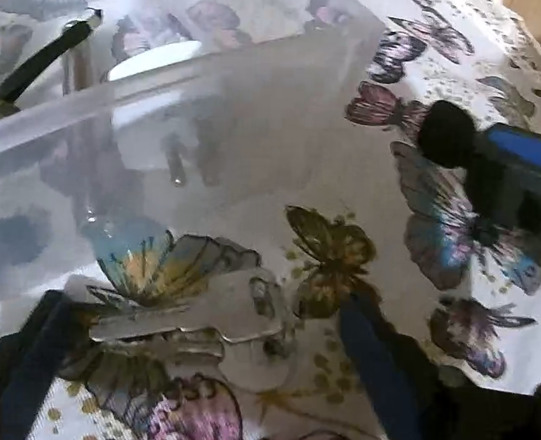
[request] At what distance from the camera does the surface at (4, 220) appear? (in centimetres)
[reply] ~6.9 centimetres
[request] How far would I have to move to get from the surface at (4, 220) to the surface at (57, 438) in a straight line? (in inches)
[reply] ~2.7 inches
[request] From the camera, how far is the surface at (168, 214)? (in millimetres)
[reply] ~117 millimetres
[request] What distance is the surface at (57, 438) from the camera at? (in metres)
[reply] ~0.090 metres
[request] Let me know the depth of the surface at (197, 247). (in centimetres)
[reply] ~12.8 centimetres
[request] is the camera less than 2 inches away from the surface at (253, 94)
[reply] no
